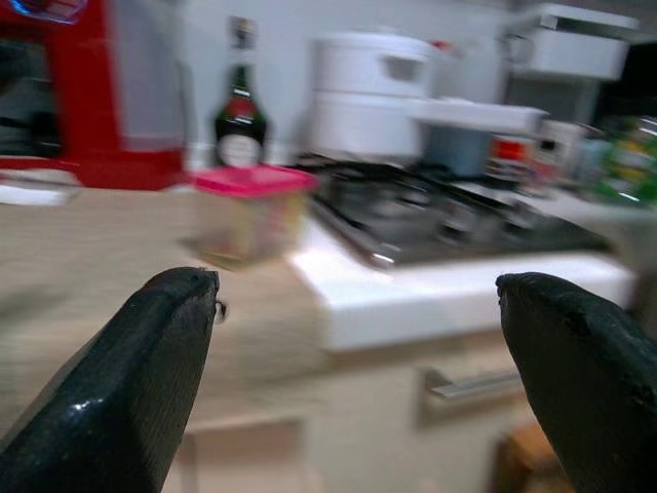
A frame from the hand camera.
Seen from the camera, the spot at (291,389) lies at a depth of 282 mm.
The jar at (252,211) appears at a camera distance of 326 mm.
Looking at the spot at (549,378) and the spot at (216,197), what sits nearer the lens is the spot at (549,378).
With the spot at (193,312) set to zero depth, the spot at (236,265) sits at 235 mm.
